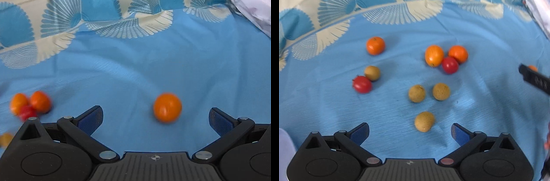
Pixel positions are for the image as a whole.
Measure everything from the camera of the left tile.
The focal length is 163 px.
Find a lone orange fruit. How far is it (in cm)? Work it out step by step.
Position in the image: (167, 107)
Opposite edges: (167, 93), (167, 123)
Span in the image = 123 − 93 = 30 px
Real span ≈ 3.7 cm
Depth = focal length × real span / span in the image = 163 × 3.7 / 30 = 20.1 cm
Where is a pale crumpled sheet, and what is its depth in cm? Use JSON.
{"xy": [266, 6], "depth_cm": 43.9}
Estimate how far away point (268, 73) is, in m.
0.279
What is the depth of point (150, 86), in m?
0.250
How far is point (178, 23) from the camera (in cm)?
46.7
